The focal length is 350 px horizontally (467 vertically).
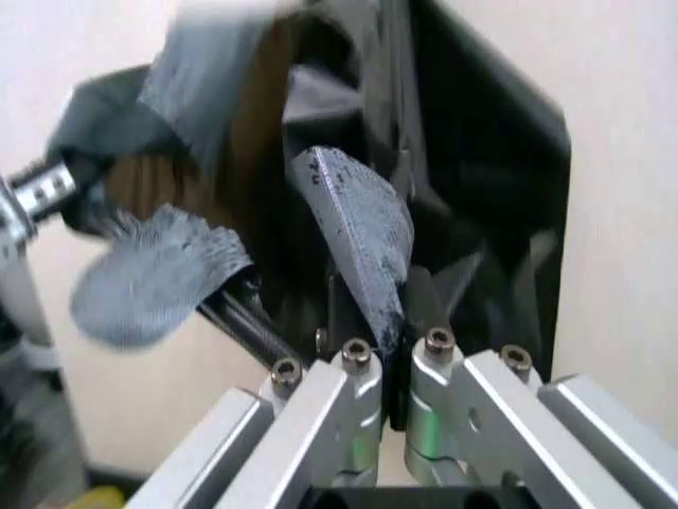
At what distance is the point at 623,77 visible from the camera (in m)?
0.279

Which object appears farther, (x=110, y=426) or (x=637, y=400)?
(x=110, y=426)

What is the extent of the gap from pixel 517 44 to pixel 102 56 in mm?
468

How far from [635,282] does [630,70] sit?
0.440ft

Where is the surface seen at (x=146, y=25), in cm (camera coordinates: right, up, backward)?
(-22.1, 20.3, -40.0)

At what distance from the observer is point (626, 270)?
0.299m

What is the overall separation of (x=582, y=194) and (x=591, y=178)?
0.039 ft

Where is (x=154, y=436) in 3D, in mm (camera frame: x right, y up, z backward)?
(-265, -196, -500)

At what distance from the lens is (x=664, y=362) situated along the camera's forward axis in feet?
0.990

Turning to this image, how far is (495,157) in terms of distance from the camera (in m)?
0.276

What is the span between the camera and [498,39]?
300mm

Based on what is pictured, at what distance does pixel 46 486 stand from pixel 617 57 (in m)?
1.032

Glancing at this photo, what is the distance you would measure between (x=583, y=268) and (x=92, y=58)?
577 mm

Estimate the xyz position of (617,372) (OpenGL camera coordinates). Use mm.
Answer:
(260, -80, -314)

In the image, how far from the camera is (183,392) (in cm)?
47.0

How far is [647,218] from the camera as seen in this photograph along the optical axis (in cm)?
28.9

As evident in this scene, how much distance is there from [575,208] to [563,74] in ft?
0.286

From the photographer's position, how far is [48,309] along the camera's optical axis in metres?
0.523

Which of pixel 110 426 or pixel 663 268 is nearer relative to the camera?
pixel 663 268

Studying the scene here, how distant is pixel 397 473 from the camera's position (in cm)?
41.5
